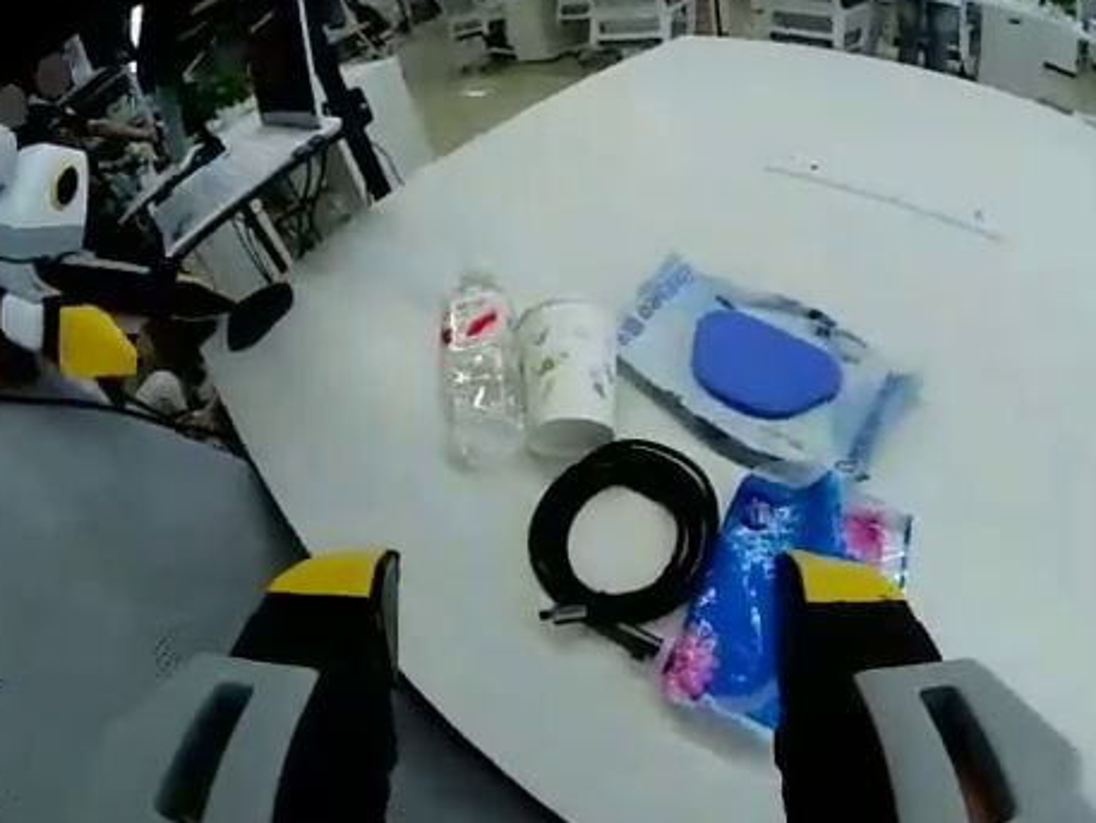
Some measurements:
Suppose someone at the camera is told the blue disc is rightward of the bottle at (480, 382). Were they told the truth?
yes
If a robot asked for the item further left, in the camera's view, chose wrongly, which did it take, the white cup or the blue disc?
the blue disc
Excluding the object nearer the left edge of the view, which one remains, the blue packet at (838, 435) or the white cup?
the blue packet
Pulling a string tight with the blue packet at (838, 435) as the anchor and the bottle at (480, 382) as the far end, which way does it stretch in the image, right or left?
left
